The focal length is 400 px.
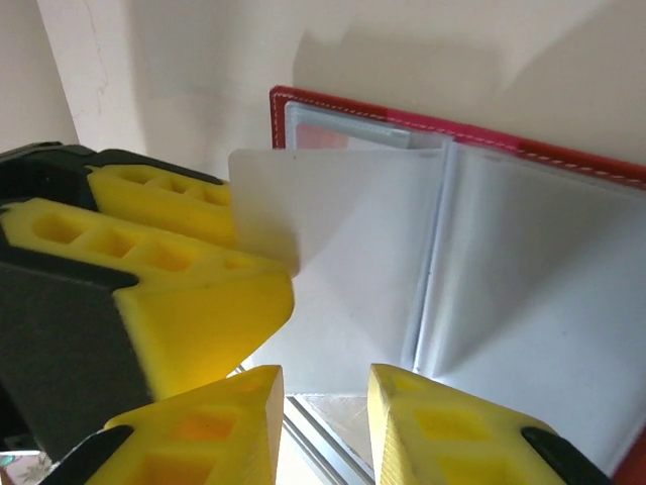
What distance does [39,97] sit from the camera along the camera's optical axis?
510 mm

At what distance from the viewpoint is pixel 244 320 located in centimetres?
9.1

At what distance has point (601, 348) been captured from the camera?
0.091 metres

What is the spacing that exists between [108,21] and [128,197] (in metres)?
0.262

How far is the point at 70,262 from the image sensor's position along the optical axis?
7.8cm

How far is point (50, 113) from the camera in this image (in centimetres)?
52.4

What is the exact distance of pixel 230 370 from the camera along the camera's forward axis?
9.4 cm

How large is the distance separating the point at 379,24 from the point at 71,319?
0.366ft

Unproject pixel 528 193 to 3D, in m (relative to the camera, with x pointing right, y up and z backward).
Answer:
(0.049, 0.012, -0.094)

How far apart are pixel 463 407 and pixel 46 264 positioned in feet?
0.270

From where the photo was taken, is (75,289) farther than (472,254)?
No

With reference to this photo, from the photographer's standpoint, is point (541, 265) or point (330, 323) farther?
point (330, 323)

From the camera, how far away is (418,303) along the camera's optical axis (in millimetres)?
127

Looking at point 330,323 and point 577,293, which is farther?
point 330,323

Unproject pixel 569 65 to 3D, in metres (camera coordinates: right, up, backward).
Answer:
(0.054, 0.038, -0.085)

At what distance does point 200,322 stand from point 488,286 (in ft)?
0.248

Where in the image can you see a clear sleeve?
(343, 263)

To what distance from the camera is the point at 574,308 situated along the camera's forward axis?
9.3 cm
